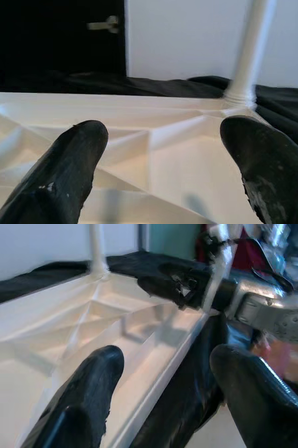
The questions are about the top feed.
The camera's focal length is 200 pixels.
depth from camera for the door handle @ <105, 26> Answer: 0.769 meters.
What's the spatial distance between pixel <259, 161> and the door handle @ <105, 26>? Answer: 0.805 meters.
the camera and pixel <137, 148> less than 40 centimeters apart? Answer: Yes.
